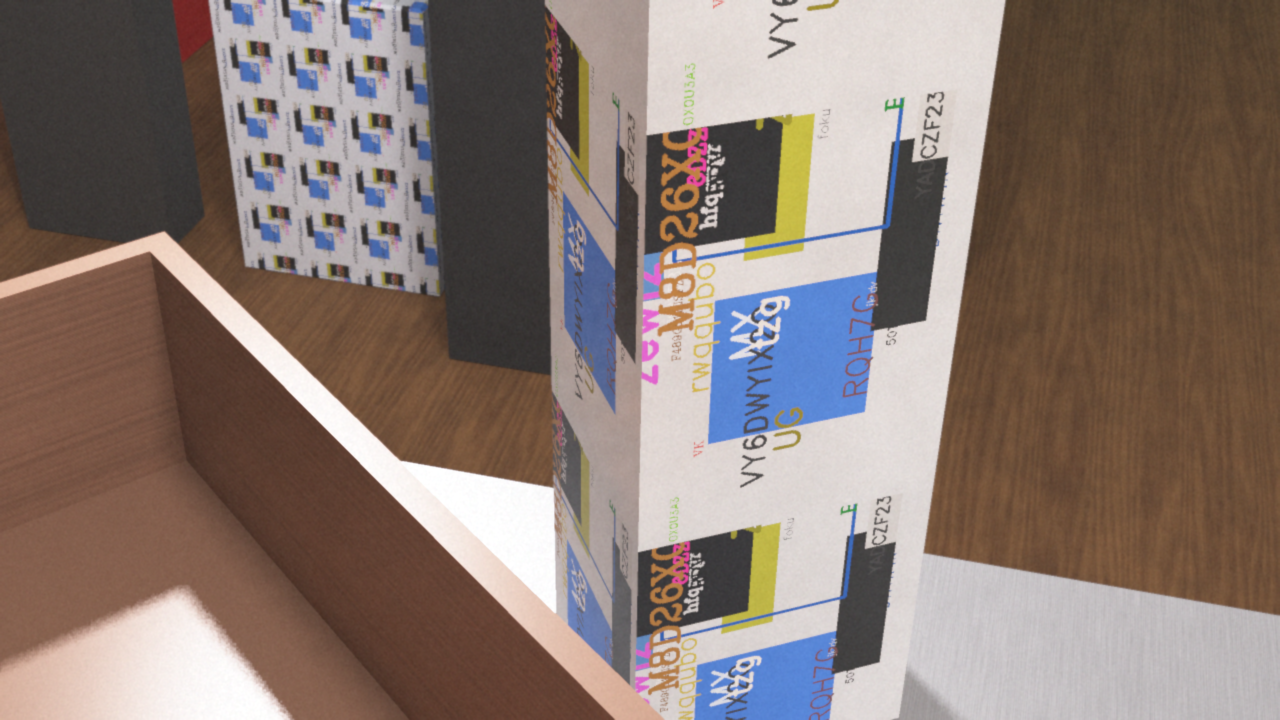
closest to cam between the spot at pixel (849,659) and the spot at pixel (152,75)?
the spot at pixel (849,659)

What's the camera depth reading for the spot at pixel (1048,530)?
191.6 cm

Estimate the camera's range to the spot at pixel (349,419).
39.0 cm

Under 18 cm from the camera, the spot at pixel (880,545)? (Y/N)
N

Could you estimate how far the spot at pixel (74,186) is from the camera?
237.4 cm

